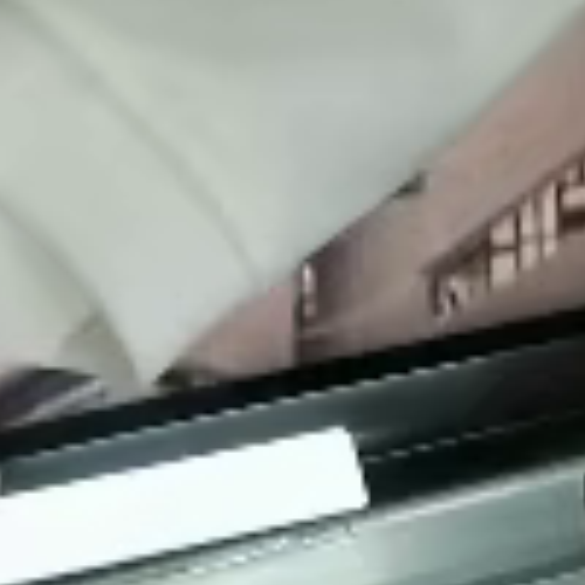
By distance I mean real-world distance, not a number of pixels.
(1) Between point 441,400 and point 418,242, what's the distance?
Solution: Roughly 1.1 inches
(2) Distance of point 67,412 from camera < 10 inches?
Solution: Yes
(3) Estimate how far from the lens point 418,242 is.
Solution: Roughly 8.1 inches
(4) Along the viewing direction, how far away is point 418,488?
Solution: Roughly 8.6 inches
